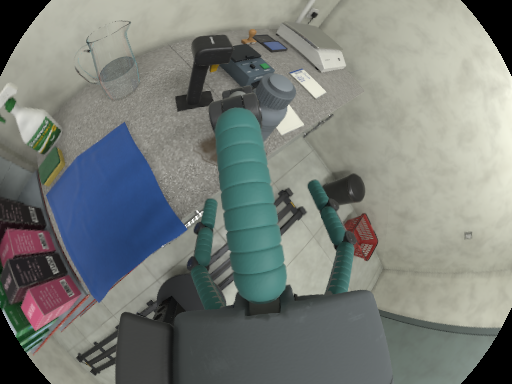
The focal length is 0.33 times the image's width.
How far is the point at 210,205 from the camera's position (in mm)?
187

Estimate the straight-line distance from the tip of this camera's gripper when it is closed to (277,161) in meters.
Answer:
1.322

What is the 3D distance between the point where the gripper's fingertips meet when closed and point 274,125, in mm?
115

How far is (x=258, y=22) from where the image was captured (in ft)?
1.740

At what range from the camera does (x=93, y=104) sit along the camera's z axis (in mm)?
287

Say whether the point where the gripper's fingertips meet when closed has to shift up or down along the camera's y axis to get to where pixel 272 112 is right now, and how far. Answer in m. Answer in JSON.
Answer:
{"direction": "up", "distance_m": 0.090}

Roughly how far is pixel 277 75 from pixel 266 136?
0.378ft

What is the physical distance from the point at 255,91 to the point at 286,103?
55 mm

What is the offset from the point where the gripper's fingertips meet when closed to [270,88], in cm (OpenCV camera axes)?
(1.8, -11.0, 1.8)

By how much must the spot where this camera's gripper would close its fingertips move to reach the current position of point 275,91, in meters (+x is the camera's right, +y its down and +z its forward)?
(0.025, -0.106, 0.019)

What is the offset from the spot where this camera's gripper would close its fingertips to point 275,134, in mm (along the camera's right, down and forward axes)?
(54, -136, 279)

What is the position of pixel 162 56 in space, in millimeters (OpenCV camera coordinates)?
(-321, -466, 386)

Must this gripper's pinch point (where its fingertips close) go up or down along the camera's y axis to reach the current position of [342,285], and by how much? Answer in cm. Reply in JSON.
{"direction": "down", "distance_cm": 8.7}

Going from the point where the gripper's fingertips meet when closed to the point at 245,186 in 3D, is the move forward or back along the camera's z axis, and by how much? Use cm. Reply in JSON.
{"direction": "back", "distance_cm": 13.0}

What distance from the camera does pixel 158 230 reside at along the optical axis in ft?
1.015

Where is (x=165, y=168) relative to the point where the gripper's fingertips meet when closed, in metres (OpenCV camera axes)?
(-0.204, -0.028, 0.167)

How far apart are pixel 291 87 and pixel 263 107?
5.0cm

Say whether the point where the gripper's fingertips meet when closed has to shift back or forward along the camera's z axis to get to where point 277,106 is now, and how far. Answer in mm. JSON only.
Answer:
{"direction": "forward", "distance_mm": 36}

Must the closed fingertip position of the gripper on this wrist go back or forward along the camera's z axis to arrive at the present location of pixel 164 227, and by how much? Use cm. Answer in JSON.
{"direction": "forward", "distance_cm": 14.1}

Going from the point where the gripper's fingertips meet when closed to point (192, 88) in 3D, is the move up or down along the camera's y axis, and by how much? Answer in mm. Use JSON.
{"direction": "up", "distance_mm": 220}
